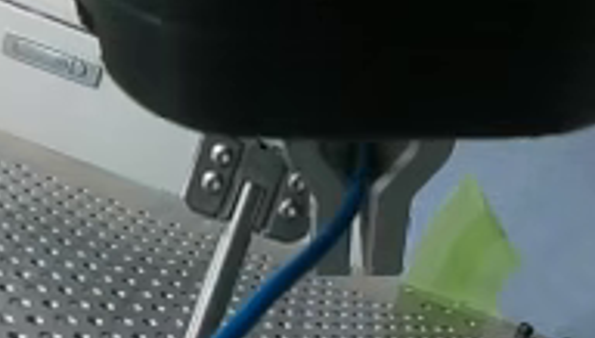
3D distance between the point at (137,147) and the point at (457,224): 54.3cm.
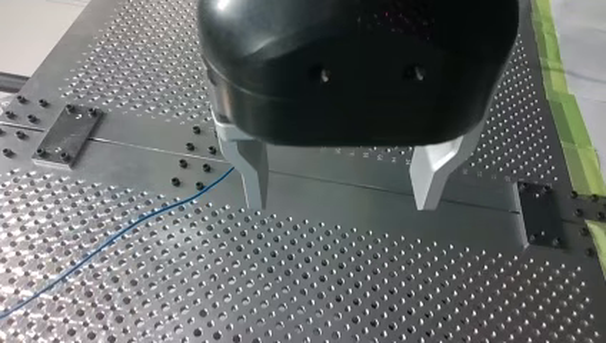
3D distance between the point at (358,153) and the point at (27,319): 42.7cm.
